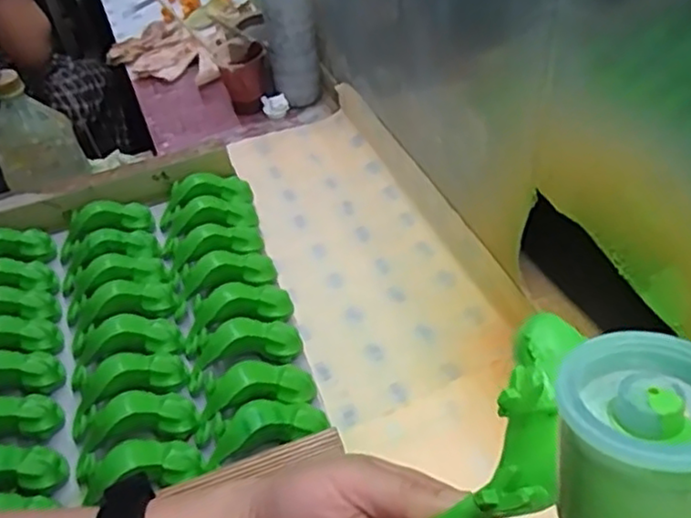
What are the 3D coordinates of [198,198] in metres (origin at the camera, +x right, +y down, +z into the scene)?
(-0.148, -0.061, 0.686)

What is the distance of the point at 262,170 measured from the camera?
0.786 meters

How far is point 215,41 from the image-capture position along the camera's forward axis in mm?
1009

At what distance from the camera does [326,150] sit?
804mm

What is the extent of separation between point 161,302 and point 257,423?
174 millimetres

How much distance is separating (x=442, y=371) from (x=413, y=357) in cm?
2.9

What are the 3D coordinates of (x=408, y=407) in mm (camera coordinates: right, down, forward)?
(51, 119, 546)

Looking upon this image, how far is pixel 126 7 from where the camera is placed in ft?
3.697

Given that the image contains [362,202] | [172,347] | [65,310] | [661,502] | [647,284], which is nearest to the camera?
[661,502]

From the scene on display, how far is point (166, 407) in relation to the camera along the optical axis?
522mm

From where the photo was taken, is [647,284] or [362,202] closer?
[647,284]

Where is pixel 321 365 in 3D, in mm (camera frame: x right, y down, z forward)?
(-21, 92, 592)

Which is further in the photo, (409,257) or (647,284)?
(409,257)

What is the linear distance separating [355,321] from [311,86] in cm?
35.9

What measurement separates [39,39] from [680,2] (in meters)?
1.058

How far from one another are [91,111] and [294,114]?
0.616 m

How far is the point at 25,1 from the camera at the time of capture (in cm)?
104.0

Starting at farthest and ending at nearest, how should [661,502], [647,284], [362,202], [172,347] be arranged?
[362,202] > [172,347] > [647,284] > [661,502]

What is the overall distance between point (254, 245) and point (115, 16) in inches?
26.16

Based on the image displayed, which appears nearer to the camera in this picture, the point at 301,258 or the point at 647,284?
the point at 647,284

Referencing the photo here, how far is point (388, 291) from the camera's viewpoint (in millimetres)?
641

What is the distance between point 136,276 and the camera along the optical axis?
63.3 centimetres

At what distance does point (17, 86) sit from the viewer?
718mm
